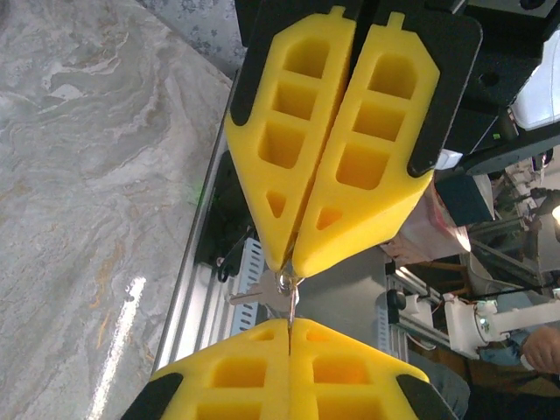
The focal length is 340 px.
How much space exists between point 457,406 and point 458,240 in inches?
19.90

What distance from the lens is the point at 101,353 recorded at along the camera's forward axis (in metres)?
0.34

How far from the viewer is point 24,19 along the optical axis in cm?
39.7

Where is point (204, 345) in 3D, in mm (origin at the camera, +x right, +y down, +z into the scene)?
(-100, 168, 427)

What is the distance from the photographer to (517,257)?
257.9 centimetres

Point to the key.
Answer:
[267, 295]

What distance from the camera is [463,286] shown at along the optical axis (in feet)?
9.30

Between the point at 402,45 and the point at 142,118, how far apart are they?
1.492ft

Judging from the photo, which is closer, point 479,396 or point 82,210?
point 82,210

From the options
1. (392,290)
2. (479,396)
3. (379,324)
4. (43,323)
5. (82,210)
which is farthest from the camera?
(479,396)

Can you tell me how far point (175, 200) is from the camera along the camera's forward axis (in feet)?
1.53

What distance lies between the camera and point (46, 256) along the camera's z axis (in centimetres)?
33.8

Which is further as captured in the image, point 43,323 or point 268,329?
point 43,323

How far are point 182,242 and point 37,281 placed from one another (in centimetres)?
16.6

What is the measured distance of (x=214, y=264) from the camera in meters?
0.47

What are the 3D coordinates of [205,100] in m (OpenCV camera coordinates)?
(-0.132, -0.184, 0.572)

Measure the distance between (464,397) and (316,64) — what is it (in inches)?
45.19

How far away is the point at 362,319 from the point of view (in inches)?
27.47
